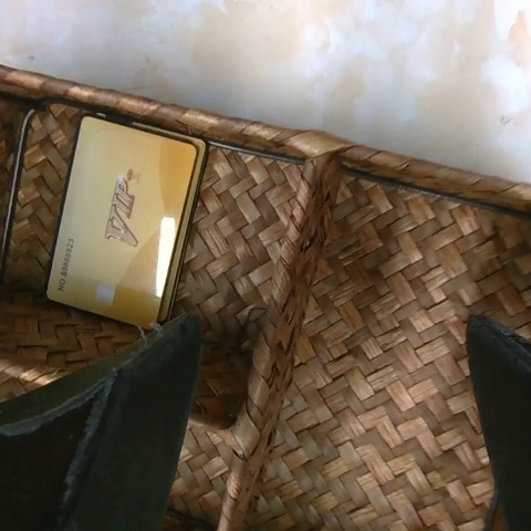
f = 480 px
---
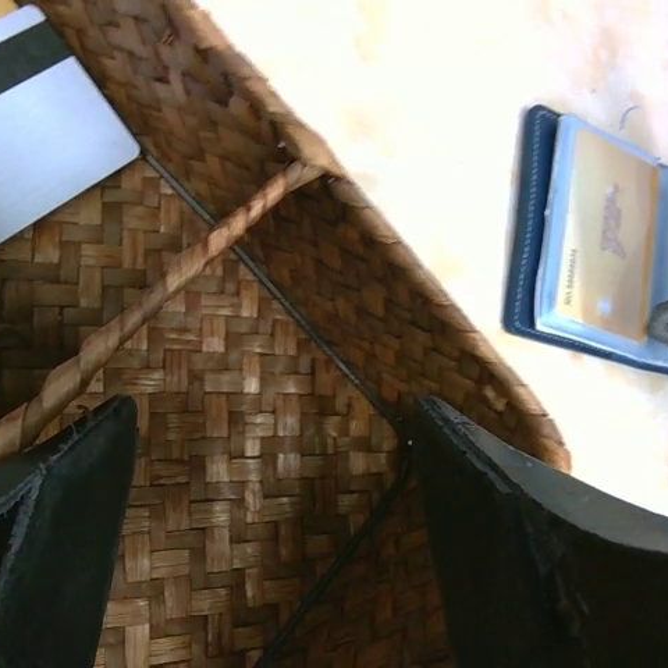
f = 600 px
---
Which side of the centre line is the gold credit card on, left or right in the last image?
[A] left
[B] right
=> [B]
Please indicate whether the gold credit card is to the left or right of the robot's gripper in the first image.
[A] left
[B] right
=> [A]
